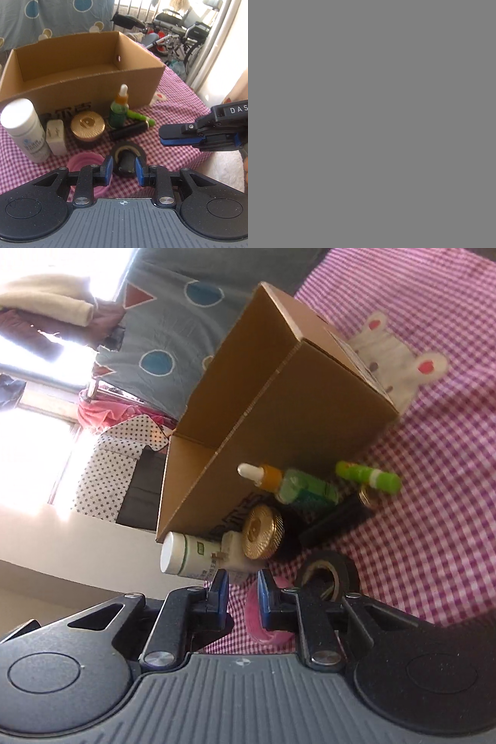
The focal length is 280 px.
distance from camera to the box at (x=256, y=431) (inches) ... 8
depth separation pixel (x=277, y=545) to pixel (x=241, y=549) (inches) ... 2
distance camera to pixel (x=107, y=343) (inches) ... 41
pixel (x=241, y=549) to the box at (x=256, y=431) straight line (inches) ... 6
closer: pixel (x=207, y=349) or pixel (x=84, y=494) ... pixel (x=84, y=494)
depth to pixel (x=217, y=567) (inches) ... 12
